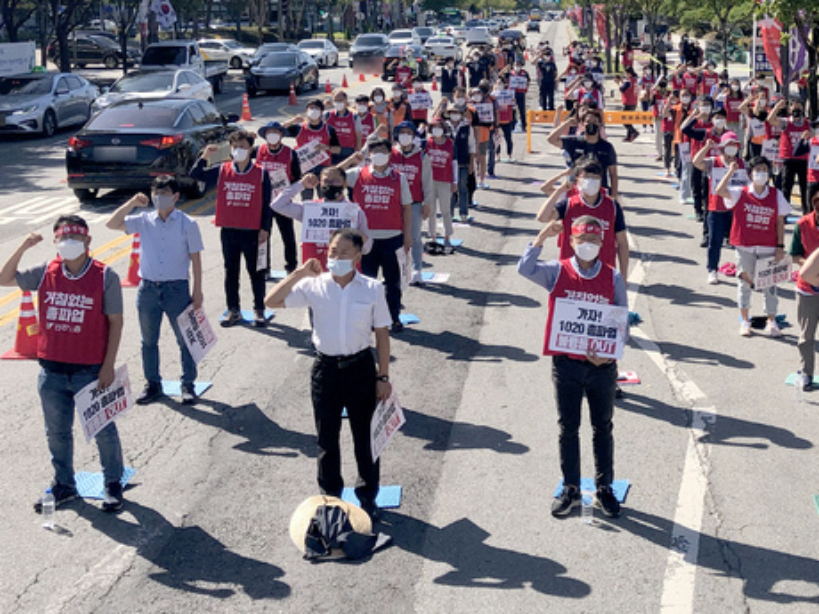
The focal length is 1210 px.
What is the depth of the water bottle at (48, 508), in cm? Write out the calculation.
Edges: (52, 487), (48, 529)
Physical size ~ 25.3 cm
Apparent size = sqrt((52 - 48)**2 + (529 - 487)**2) = 42 px
Depth = focal length * physical size / apparent size = 1210 * 25.3 / 42 = 728.9 cm
